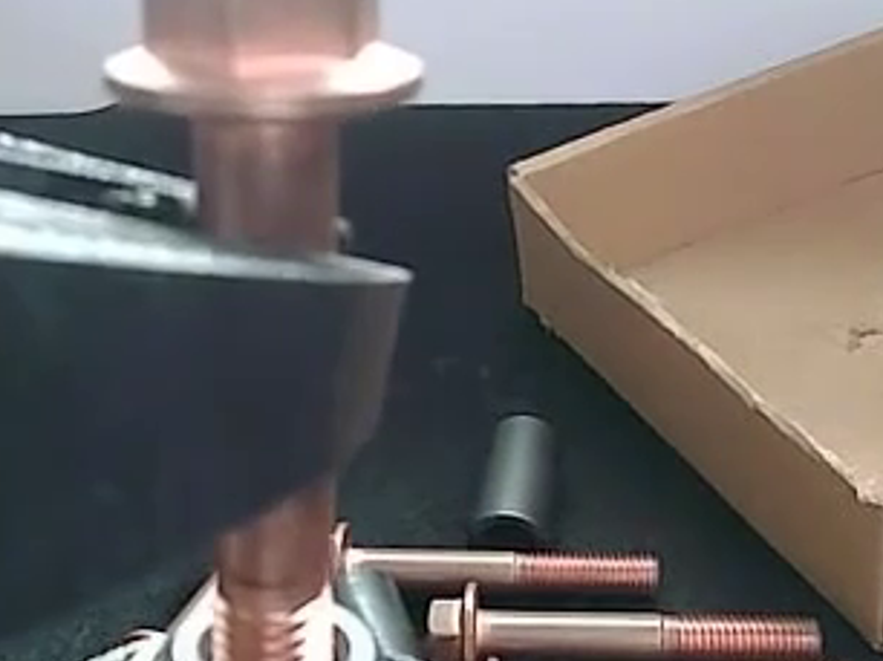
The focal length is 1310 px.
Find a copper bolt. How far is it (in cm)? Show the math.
Pixel: (468, 636)
Opposite edges: (428, 629), (818, 629)
Span in the image = 818 - 428 = 390 px
Physical span ≈ 7.6 cm
Depth = focal length × physical span / span in the image = 1310 × 7.6 / 390 = 25.5 cm
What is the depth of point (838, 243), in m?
0.355
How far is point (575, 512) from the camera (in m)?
0.308
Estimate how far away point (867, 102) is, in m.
0.366
